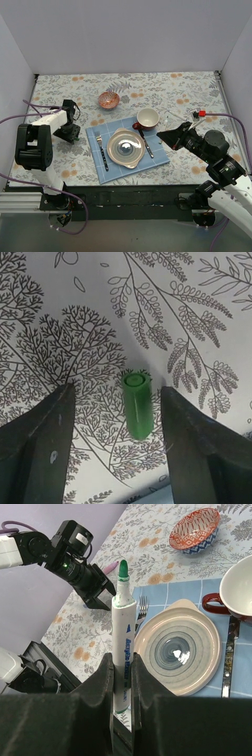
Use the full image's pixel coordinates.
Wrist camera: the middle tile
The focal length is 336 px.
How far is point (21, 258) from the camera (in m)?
0.116
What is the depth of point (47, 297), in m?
0.125
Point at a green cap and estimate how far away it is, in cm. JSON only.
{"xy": [136, 402], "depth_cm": 14.6}
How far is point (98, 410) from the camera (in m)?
0.157
